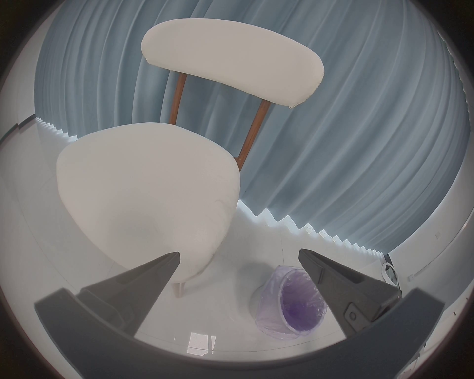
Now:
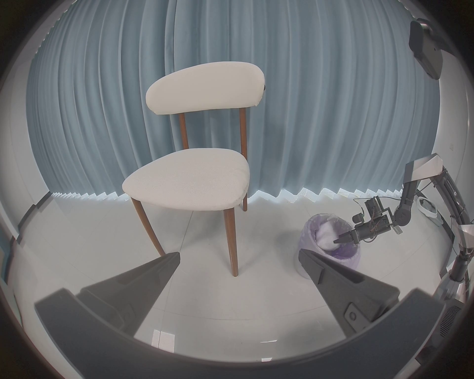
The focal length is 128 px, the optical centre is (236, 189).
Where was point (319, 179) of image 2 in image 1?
[308, 214]
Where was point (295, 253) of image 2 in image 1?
[254, 291]
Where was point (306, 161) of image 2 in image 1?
[304, 193]
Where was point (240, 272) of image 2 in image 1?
[184, 293]
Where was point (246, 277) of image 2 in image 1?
[190, 301]
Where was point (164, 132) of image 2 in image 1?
[157, 91]
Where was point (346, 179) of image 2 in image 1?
[333, 223]
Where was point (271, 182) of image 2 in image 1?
[257, 198]
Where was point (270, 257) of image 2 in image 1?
[225, 287]
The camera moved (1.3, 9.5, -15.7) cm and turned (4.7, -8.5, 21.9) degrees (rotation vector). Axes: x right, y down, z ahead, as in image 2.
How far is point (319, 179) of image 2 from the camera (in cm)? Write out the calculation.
Same point in image 1: (308, 214)
Lens distortion: too large to triangulate
Depth: about 86.7 cm
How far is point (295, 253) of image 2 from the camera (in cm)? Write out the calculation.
Same point in image 1: (254, 291)
Lens distortion: too large to triangulate
Depth: about 58.3 cm
